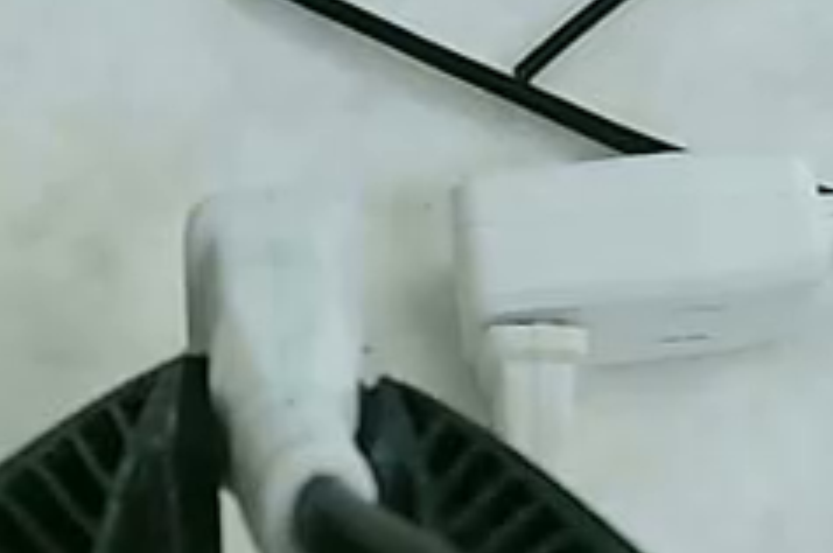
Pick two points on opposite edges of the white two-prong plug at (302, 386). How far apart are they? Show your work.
True size ≈ 1.3 cm
Edge pixels: (212, 391), (359, 384)
Size in pixels = √((359 - 212)² + (391 - 384)²) = 147 px
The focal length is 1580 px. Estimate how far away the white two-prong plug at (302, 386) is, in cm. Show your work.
Depth = focal length × true size / size in pixels = 1580 × 1.3 / 147 = 14.0 cm
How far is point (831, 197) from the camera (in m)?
0.223
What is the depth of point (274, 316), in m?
0.137
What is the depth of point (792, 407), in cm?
22.9
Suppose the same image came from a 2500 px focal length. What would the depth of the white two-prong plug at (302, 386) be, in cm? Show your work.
Depth = focal length × true size / size in pixels = 2500 × 1.3 / 147 = 22.1 cm
